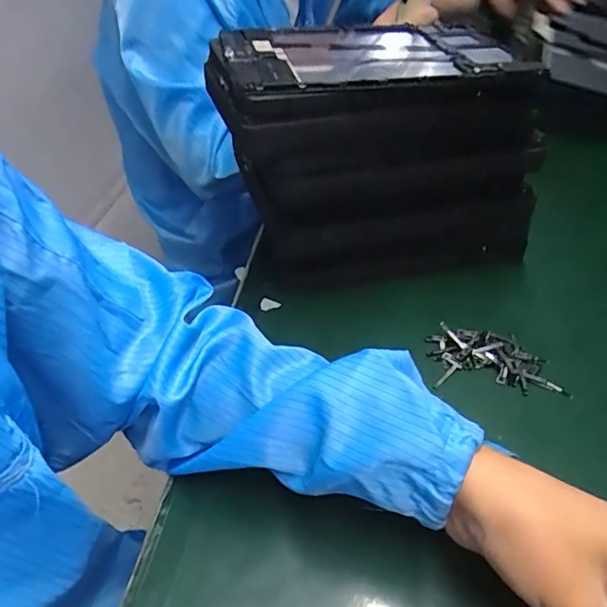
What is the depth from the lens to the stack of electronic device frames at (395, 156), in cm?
48.6
